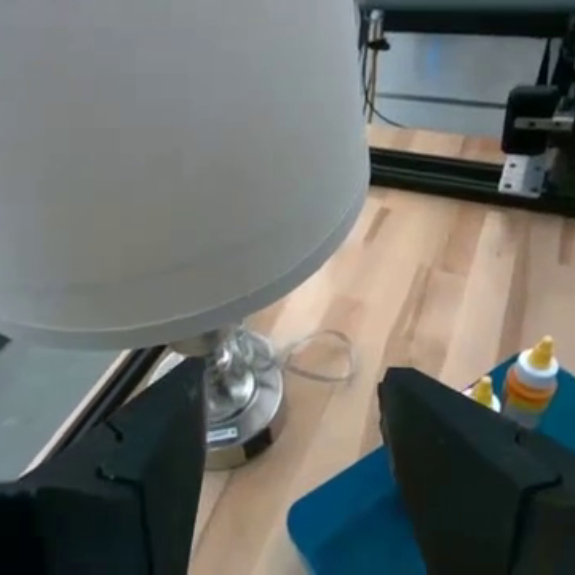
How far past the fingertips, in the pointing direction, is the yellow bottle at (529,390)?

30.8 centimeters.

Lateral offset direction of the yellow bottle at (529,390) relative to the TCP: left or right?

Right.

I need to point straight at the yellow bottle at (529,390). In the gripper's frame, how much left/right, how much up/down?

23.7 centimeters to the right / 18.4 centimeters down.

